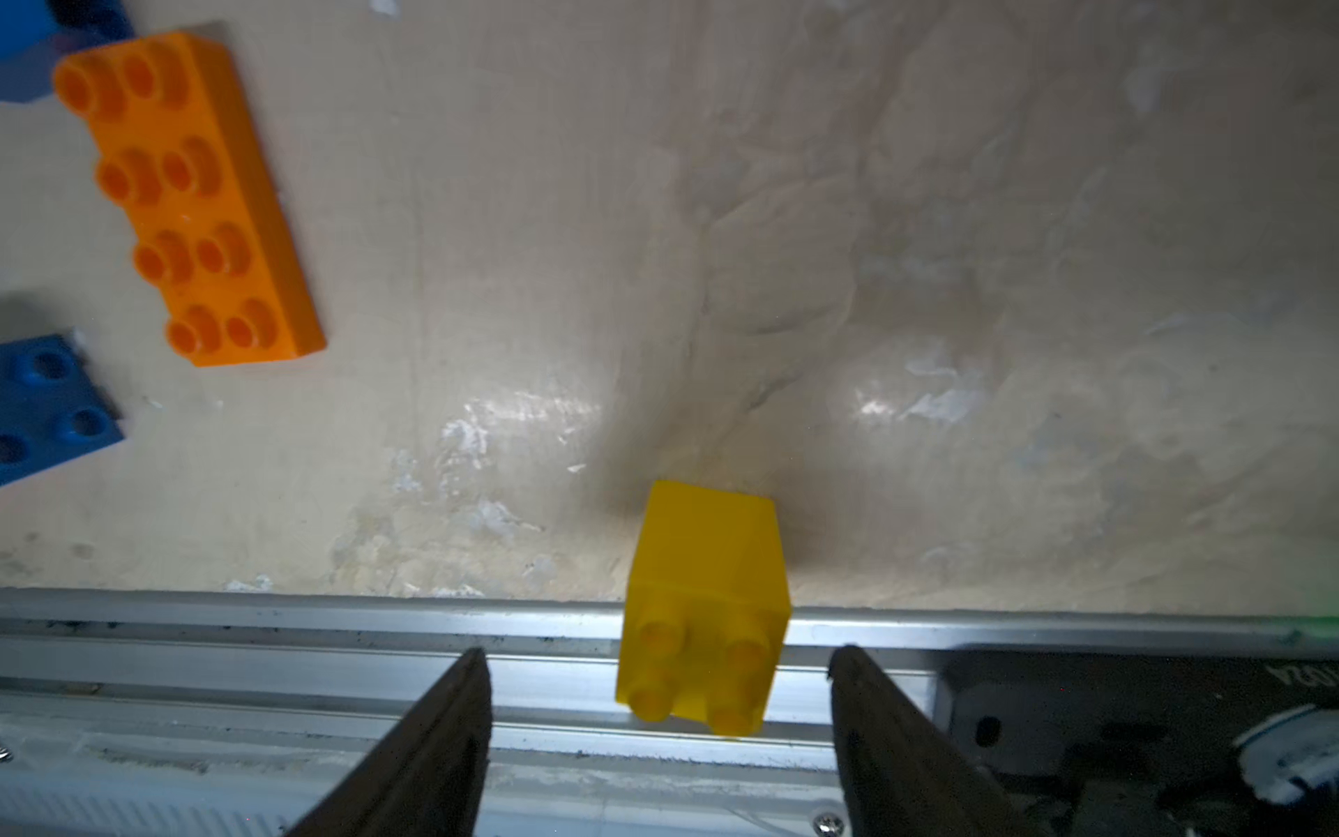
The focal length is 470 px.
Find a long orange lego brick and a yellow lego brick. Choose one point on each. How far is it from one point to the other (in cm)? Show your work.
Long orange lego brick: pixel (155, 91), depth ≈ 9.8 cm
Yellow lego brick: pixel (708, 597), depth ≈ 9.0 cm
Offset in the image plane ≈ 14.9 cm
Depth offset = 9.8 - 9.0 = 0.8 cm
Distance = sqrt(offset in the image plane^2 + depth offset^2) = sqrt(14.9^2 + 0.8^2) = 14.9 cm
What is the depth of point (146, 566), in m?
0.163
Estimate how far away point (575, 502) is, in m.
0.132
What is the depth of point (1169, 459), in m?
0.108
